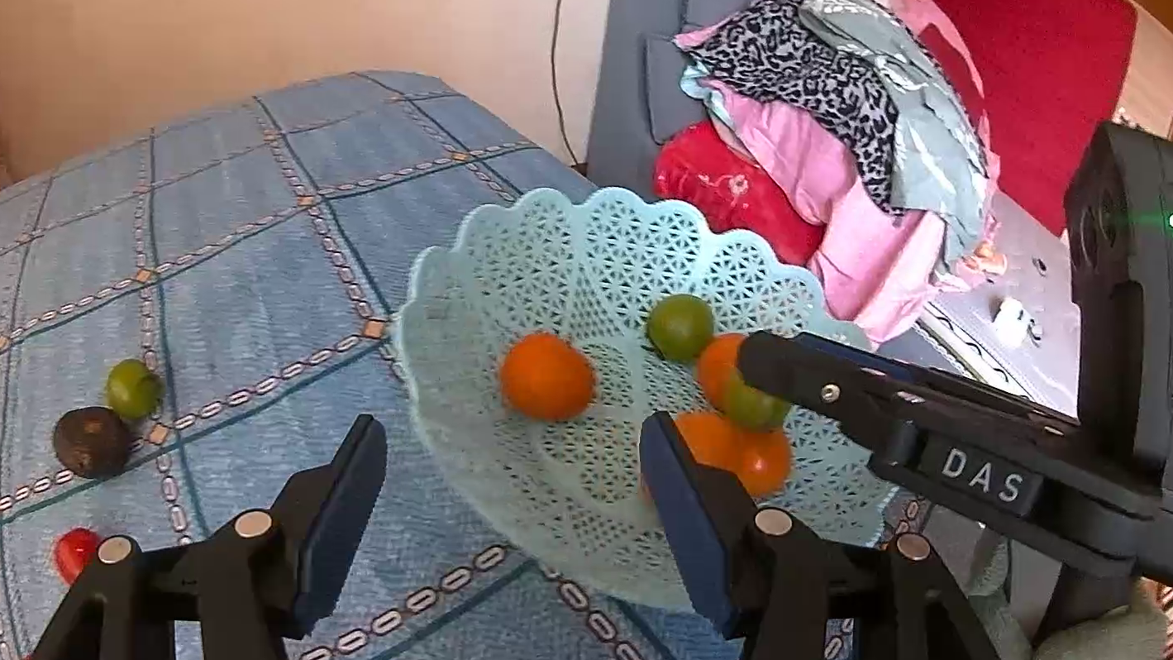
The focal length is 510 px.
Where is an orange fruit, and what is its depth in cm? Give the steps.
Position in the image: (548, 381)
Endpoints: (506, 354), (587, 404)
Span in pixels = √((587 - 506)² + (404 - 354)²) = 95 px
Real span ≈ 3.8 cm
Distance from the camera = focal length × real span / span in pixels = 510 × 3.8 / 95 = 20.4 cm
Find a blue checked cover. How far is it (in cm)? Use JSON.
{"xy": [240, 247], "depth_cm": 29.3}
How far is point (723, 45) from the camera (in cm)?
125.8
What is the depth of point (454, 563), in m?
0.17
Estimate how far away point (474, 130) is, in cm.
42.6
